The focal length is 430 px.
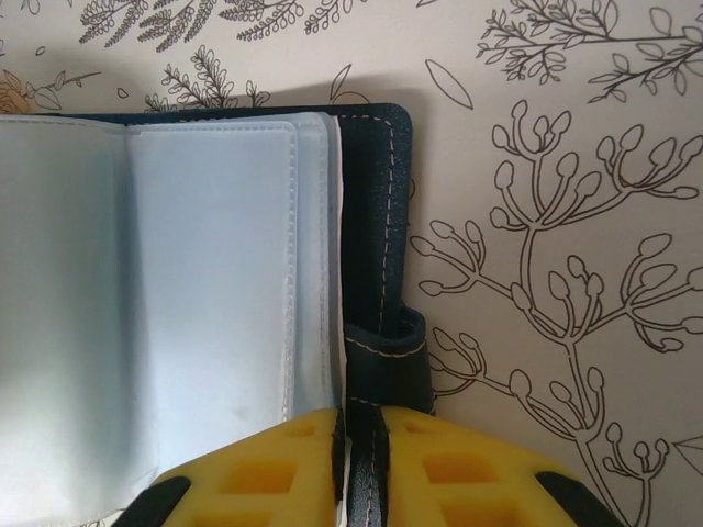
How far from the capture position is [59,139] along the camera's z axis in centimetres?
10.3

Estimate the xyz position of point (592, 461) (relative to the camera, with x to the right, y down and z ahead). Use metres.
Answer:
(0.046, 0.039, 0.083)

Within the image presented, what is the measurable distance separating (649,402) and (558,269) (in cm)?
2.9

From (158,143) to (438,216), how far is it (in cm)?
6.7

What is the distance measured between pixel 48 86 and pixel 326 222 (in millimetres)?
109

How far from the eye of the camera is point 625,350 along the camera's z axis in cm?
7.9

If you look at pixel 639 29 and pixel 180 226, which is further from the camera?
pixel 180 226

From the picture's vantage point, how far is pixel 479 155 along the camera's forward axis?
86 millimetres

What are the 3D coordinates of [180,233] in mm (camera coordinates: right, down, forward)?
(-40, -7, 98)

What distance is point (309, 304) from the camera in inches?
3.31

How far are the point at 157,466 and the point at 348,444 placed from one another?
5.7cm

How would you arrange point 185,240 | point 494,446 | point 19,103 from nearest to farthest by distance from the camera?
1. point 494,446
2. point 185,240
3. point 19,103

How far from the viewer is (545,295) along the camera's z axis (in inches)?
3.29

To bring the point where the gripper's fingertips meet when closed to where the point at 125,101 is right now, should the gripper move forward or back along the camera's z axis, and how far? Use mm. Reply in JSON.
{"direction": "forward", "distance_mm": 24}

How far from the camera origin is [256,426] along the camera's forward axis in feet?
0.309

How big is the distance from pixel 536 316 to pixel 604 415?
0.073 ft

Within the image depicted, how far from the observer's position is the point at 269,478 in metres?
0.070

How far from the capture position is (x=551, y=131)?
0.081m

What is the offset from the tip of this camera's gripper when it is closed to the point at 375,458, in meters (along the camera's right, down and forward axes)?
(0.003, 0.005, -0.005)

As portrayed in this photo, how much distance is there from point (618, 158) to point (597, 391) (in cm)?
4.4

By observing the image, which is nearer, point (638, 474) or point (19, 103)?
point (638, 474)

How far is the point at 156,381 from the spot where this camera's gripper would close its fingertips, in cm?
5.3

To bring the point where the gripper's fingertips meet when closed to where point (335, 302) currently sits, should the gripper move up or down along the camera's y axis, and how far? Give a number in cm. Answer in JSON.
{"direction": "up", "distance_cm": 2.8}

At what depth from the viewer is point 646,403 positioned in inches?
3.10

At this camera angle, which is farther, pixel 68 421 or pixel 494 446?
pixel 68 421

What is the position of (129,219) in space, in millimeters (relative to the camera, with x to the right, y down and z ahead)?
(-56, -11, 106)

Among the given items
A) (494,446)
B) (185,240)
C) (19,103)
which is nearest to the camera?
(494,446)
